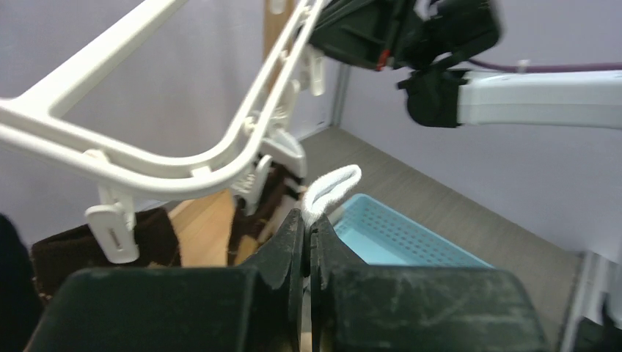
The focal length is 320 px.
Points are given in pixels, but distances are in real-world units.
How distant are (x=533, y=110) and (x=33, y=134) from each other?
1.366ft

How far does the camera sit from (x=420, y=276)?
0.034 meters

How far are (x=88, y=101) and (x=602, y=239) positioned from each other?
3.338ft

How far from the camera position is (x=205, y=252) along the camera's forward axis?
58.0cm

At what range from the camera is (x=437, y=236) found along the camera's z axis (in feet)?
1.856

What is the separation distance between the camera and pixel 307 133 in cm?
96.8

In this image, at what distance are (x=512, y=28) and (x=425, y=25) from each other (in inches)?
16.58

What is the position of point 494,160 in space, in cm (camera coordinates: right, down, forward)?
(43.7, -4.3, 74.7)

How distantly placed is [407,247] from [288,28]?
49.4 cm

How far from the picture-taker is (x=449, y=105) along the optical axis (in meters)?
0.376

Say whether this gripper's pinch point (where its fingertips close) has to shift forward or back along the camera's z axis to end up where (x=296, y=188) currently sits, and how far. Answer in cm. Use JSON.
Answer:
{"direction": "forward", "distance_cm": 12.4}

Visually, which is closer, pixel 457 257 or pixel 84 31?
pixel 84 31

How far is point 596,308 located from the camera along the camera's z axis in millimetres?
579

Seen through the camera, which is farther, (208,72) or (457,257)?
(208,72)

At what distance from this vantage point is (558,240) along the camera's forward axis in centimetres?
71.4

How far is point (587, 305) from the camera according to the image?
0.582 metres

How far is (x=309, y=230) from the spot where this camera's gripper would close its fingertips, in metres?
0.035

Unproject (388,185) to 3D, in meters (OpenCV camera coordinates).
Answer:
(0.198, 0.018, 0.808)

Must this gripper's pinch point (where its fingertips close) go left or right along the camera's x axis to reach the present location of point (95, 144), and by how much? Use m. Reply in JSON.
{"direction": "left", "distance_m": 0.094}

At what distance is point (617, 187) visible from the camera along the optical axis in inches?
24.18

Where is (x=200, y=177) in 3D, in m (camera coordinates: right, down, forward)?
(-0.052, 0.000, 0.151)

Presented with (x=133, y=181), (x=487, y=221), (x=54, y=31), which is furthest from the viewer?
(x=487, y=221)

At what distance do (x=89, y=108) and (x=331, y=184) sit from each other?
0.522 m

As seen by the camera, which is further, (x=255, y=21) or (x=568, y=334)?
(x=255, y=21)

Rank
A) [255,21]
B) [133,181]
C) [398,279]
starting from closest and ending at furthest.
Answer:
[398,279], [133,181], [255,21]

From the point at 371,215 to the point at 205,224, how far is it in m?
0.335

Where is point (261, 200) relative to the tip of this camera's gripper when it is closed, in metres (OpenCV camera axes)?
(-0.040, 0.002, 0.125)
